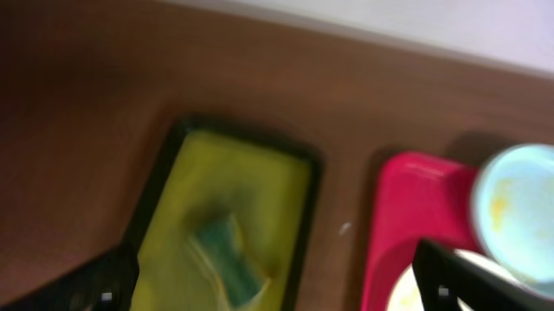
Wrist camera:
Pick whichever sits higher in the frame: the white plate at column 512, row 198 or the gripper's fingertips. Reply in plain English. In the frame, the white plate at column 512, row 198 appears higher than the gripper's fingertips.
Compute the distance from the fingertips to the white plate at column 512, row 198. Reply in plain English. The separation between the fingertips and the white plate at column 512, row 198 measures 42.0 cm.
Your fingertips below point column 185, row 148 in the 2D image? Yes.
